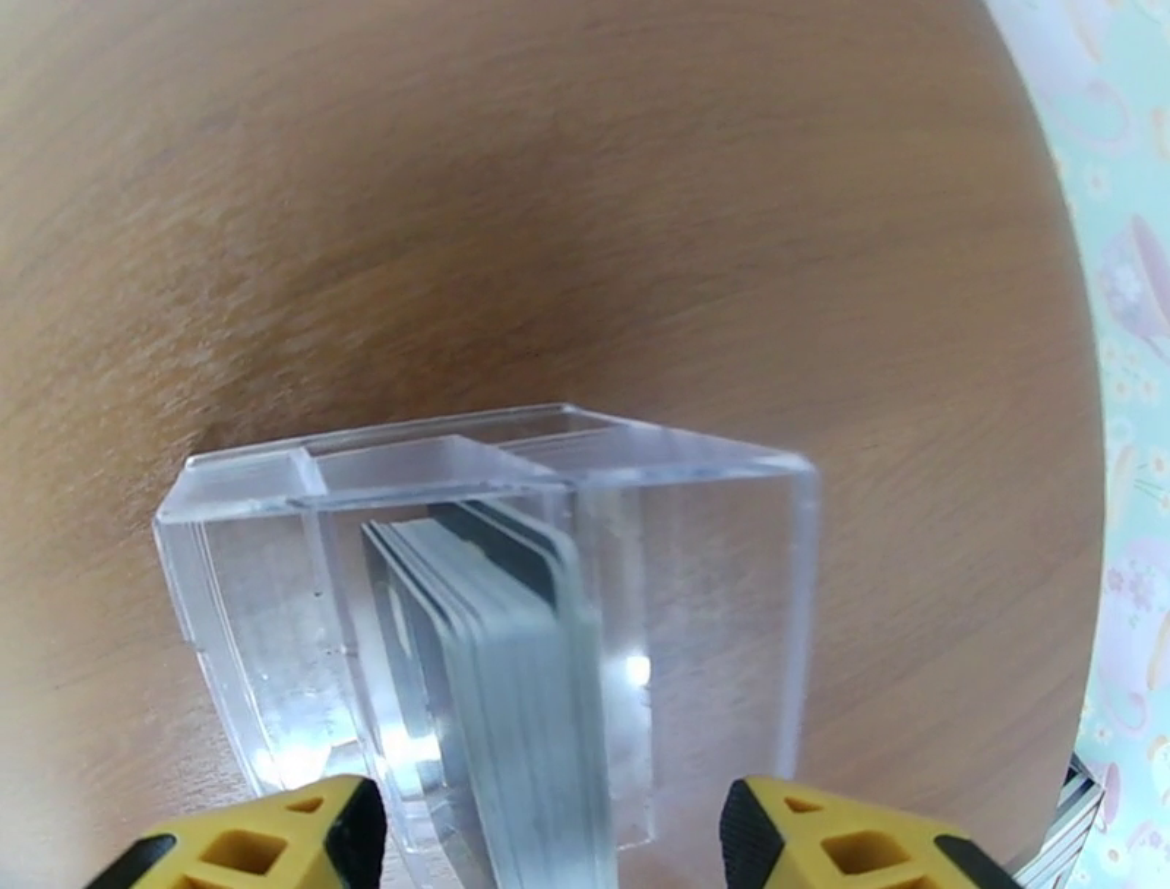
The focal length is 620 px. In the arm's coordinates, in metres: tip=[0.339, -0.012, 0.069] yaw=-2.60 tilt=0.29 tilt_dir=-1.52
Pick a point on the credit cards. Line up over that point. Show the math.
Credit cards: pixel (497, 658)
Where the gripper would land: (586, 792)
Error right in the image ~ -0.012 m
Error up in the image ~ 0.027 m
Image right, in the arm's axes = (cos(yaw), sin(yaw)) = (cos(-2.60), sin(-2.60)) = (-0.857, -0.516)
Image up, in the arm's axes = (-sin(yaw), cos(yaw)) = (0.516, -0.857)
Move = error right * image right + error up * image up = -0.012 * (-0.857, -0.516) + 0.027 * (0.516, -0.857) = (0.024, -0.017) m
Target = tip + move = (0.339, -0.012) + (0.024, -0.017) = (0.363, -0.029) m
Distance to move = sqrt(0.024**2 + (-0.017)**2) = 0.029 m
Already lined up (within 0.02 m)? 0.029 >= 0.02, so no
